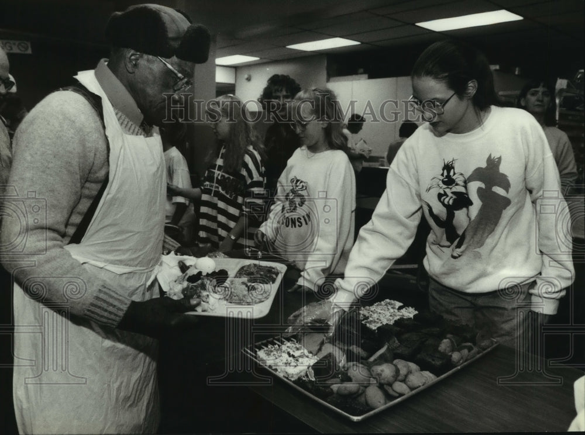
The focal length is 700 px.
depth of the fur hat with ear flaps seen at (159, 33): 6.1 feet
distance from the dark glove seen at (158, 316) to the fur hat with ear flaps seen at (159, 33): 2.5 feet
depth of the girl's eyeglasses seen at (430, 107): 7.0 feet
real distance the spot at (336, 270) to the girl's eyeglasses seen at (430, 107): 2.1 feet
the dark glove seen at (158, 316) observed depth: 5.7 feet
